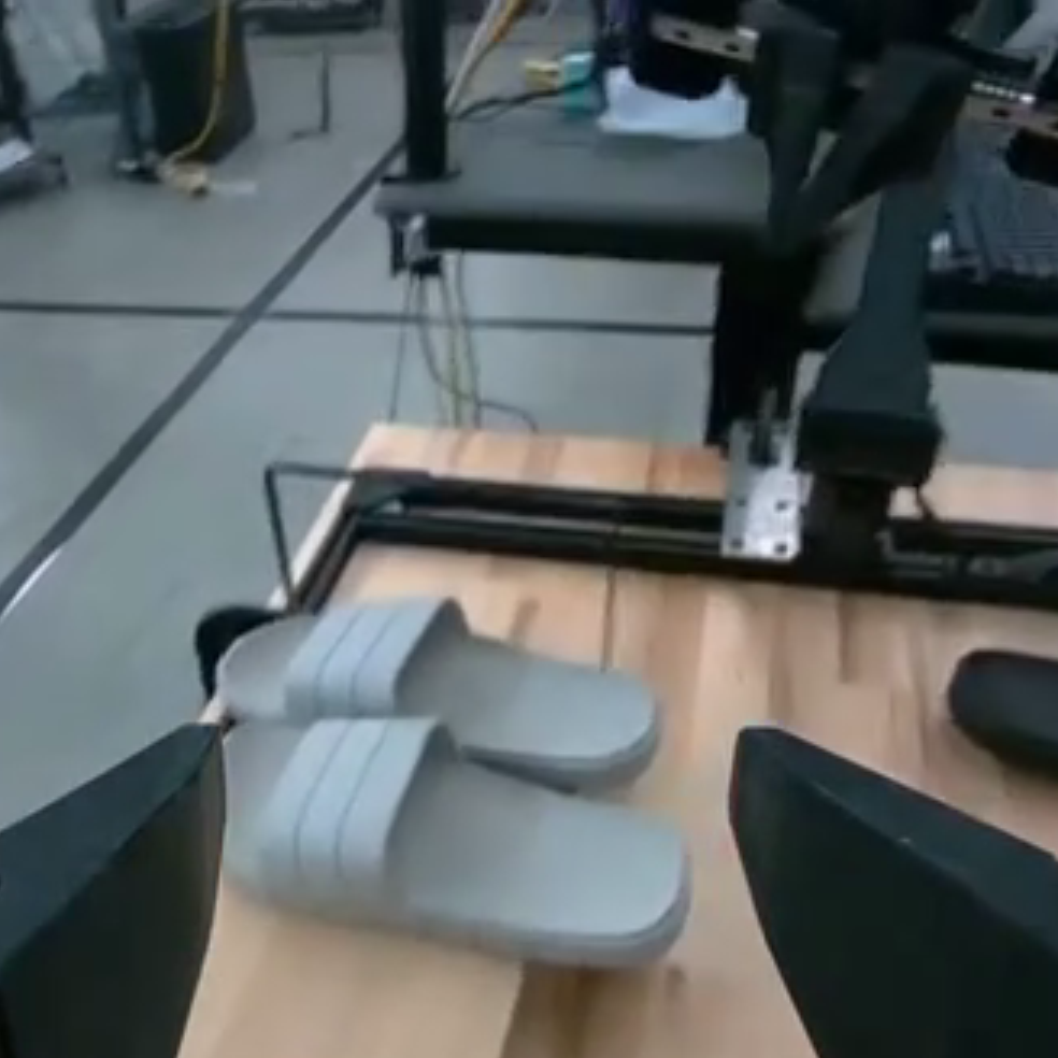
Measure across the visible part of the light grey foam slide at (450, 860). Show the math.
Physical span: about 9.4 cm
Opposite edges: (434, 937), (470, 764)
Span in pixels = sqrt((470 - 434)^2 + (937 - 764)^2) = 177 px
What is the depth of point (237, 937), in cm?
53.4
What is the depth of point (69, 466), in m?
2.826
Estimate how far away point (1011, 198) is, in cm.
103.1
